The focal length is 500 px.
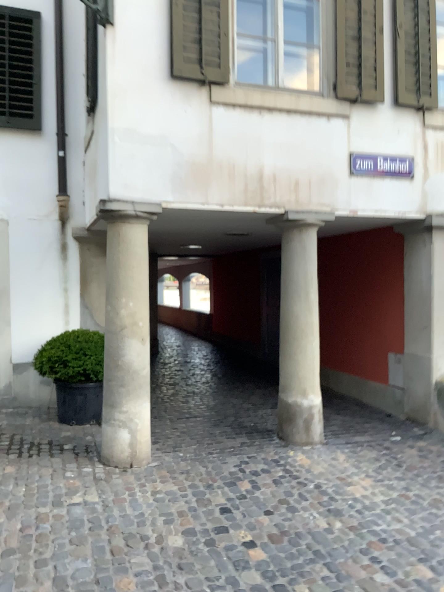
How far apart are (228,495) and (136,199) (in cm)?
241

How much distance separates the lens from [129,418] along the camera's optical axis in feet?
13.6

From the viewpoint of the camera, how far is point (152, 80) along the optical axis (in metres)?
4.21

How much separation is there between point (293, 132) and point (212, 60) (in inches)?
38.2

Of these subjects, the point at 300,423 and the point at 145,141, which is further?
the point at 300,423

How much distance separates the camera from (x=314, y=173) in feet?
15.5

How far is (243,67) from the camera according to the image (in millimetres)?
4590

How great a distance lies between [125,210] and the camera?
4.09 m

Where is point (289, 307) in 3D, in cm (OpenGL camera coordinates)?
(65, -17, -473)

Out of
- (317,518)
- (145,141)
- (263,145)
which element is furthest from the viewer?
(263,145)

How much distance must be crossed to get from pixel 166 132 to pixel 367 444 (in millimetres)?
3375

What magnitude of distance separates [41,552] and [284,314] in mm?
2830

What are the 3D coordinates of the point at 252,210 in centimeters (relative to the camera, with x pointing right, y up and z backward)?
(28, 72, -455)

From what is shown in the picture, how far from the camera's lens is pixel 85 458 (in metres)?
4.21

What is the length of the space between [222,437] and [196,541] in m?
1.83

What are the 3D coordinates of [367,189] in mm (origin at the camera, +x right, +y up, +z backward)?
(1450, 987, -4918)

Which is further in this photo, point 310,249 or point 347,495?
point 310,249

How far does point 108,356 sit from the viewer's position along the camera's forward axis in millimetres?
4176

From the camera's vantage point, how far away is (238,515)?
128 inches

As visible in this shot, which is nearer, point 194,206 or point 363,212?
point 194,206

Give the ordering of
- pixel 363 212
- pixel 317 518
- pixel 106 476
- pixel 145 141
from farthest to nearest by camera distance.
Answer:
pixel 363 212, pixel 145 141, pixel 106 476, pixel 317 518

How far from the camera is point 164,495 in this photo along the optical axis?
11.6ft

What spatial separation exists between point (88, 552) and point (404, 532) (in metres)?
1.90
